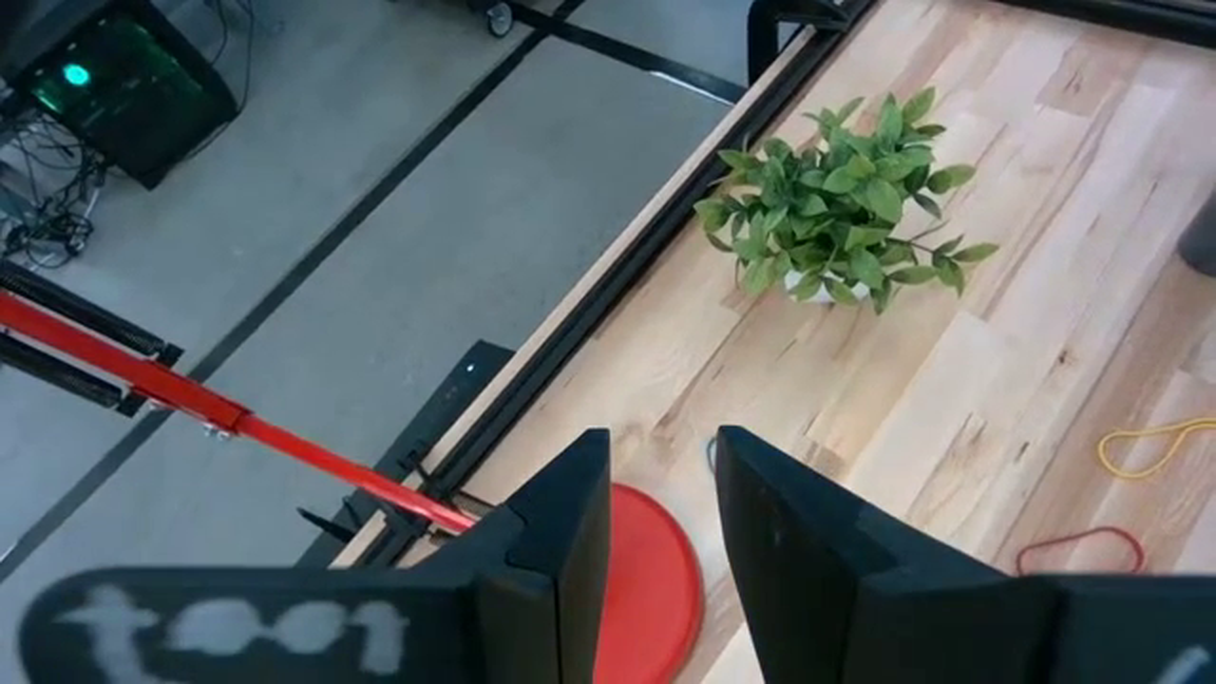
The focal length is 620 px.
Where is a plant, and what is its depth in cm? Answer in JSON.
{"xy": [804, 219], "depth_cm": 38.6}
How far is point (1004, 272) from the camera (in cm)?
46.6
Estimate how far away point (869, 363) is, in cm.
45.9
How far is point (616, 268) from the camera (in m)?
0.533
